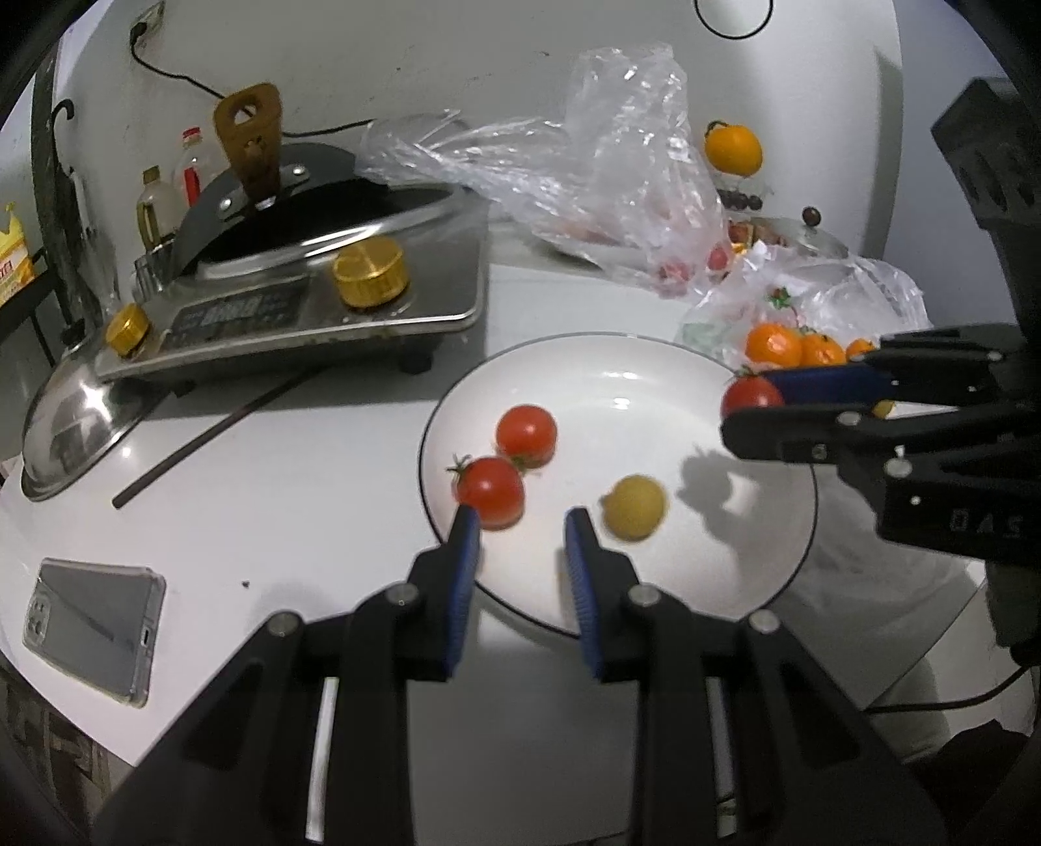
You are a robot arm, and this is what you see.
Q: Can you tell how far the blurred small yellow round fruit near column 633, row 508 is from the camera?
[A] 20.3 cm
[B] 14.0 cm
[C] 9.6 cm
[D] 29.4 cm
A: B
Q: Not the length, the width: how wide is the blurred small yellow round fruit near column 633, row 508?
[A] 2.8 cm
[B] 0.7 cm
[C] 1.3 cm
A: A
